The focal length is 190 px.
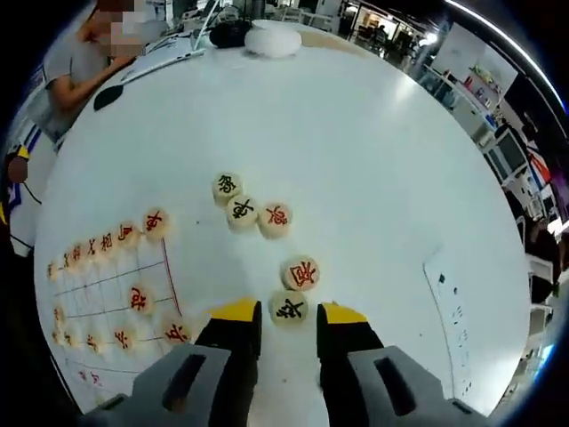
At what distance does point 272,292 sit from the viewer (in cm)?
13.1

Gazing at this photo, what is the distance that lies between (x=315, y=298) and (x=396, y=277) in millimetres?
81

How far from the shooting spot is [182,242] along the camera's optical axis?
0.14 metres

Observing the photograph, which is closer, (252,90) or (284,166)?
(284,166)

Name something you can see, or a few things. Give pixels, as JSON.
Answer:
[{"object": "person", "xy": [80, 54]}, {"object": "chessboard sheet", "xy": [97, 285]}, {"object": "paper sheet", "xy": [458, 302]}]

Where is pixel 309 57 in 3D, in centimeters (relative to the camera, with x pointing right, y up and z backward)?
(5.3, 40.6, -35.6)

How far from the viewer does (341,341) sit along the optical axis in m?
0.07

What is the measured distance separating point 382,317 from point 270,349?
0.10m

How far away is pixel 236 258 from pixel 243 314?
5.9 centimetres

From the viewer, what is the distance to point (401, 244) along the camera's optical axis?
0.16 metres

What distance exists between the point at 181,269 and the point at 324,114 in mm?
250

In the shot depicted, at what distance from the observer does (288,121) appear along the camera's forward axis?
0.21m

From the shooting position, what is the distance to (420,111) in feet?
1.06

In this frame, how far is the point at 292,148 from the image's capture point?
0.19 meters

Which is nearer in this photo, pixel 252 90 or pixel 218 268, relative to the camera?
pixel 218 268

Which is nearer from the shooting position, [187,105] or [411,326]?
[411,326]

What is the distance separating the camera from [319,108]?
236mm

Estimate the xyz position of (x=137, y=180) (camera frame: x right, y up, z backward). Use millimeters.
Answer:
(-166, 38, -153)
